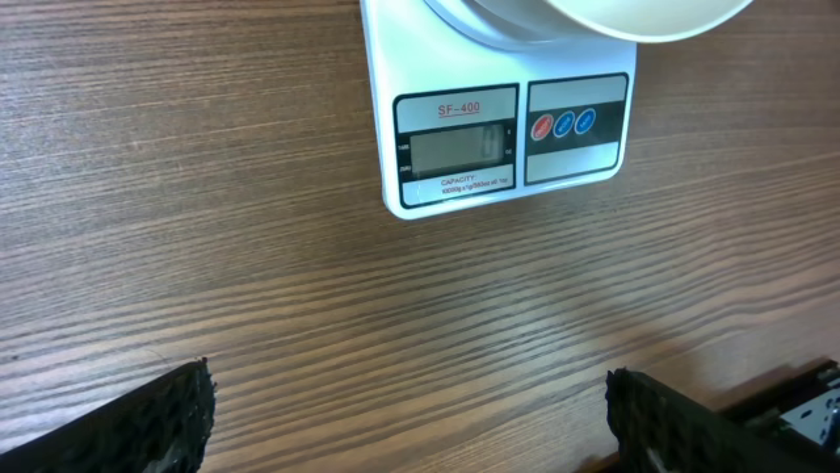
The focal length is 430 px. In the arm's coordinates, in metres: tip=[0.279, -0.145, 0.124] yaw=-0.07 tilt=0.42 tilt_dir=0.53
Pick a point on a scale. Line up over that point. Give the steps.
Scale: at (503, 97)
Where the gripper would land: (328, 245)
Error right in the image ≈ 0.086 m
Error up in the image ≈ 0.074 m
Image right, in the arm's axes = (cos(yaw), sin(yaw)) = (cos(-0.07), sin(-0.07)) = (0.998, -0.070)
Image up, in the arm's axes = (-sin(yaw), cos(yaw)) = (0.070, 0.998)
Move = error right * image right + error up * image up = 0.086 * (0.998, -0.070) + 0.074 * (0.070, 0.998) = (0.091, 0.068) m
Target = tip + move = (0.279, -0.145) + (0.091, 0.068) = (0.370, -0.077) m
Distance to move = sqrt(0.091^2 + 0.068^2) = 0.114 m
Lined up before moving (within 0.02 m)? 0.114 >= 0.02, so no
